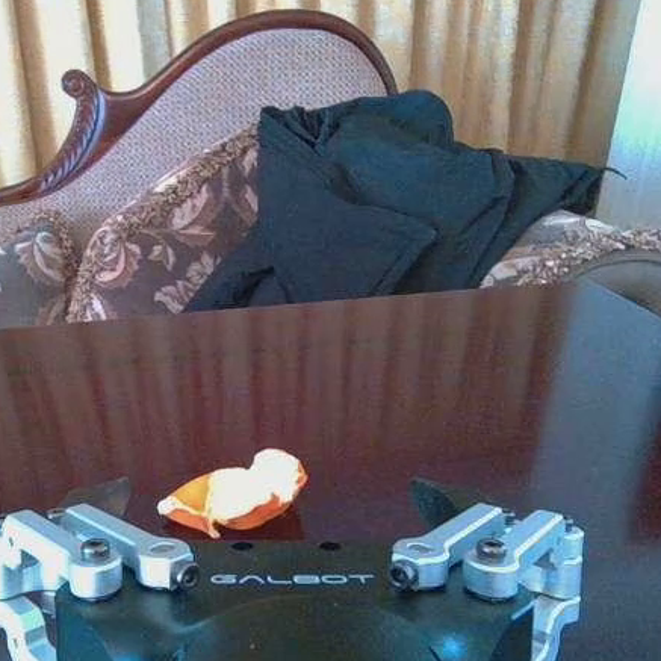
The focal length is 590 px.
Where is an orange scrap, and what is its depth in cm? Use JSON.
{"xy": [236, 493], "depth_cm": 22.3}
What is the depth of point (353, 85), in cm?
140.9
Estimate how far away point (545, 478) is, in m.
0.250
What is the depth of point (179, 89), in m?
1.407
